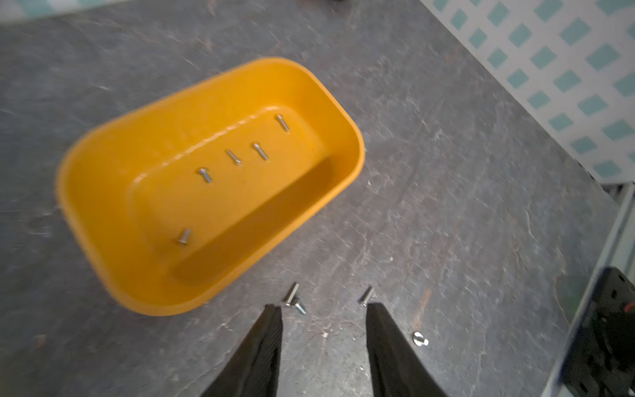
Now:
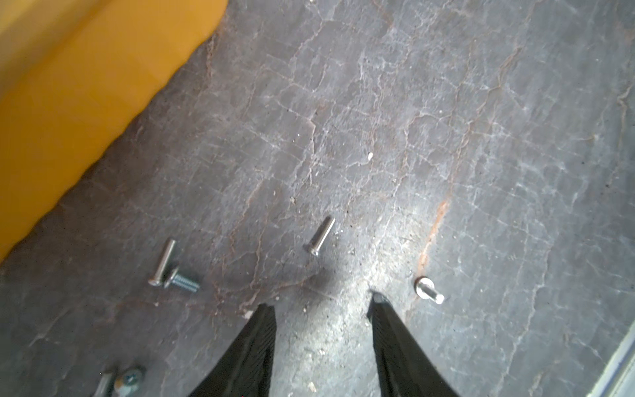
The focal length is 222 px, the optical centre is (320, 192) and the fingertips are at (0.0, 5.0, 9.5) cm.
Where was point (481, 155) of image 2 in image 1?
[445, 268]
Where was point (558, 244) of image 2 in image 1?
[491, 328]
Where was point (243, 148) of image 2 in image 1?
[333, 244]
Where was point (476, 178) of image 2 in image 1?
[443, 280]
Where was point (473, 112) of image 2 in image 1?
[441, 246]
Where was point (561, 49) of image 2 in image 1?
[481, 222]
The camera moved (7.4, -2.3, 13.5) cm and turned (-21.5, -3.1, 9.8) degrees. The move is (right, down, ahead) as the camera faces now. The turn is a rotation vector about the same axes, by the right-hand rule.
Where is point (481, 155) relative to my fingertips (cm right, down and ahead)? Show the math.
Same point in image 1: (445, 268)
Lens distortion: small, but non-square pixels can throw off triangulation
Depth by eye ≈ 14.3 cm
Right of the camera ≈ 10.4 cm
Down from the camera ≈ -2.2 cm
Offset = (right, down, depth) - fingertips = (10.4, -2.2, 14.3) - (0.0, 5.0, 9.5) = (10.4, -7.2, 4.8) cm
Would closing now pinch that exact spot? no
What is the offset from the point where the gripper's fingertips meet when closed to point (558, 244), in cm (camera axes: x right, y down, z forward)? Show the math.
Same point in image 1: (491, 328)
Lens distortion: small
Corrected for the turn = (491, 328) rotated by (21.5, 3.1, -9.8) degrees = (501, 207)
Disparity in x = 501 - 558 = -57 px
Pixels from centre = 501 - 320 = 181 px
Depth = (focal length · move right - pixels from centre · move ahead) / disparity = (222 · 7.4 - 181 · 13.5) / (-57) = (1642.8 - 2443.5) / (-57) = -800.7 / (-57) = 14.0 cm
Right of the camera ≈ 15.1 cm
Down from the camera ≈ 3.1 cm
Offset = (right, down, depth) - fingertips = (15.1, 3.1, 14.0) - (0.0, 5.0, 9.5) = (15.1, -1.9, 4.5) cm
Would closing now pinch that exact spot? no
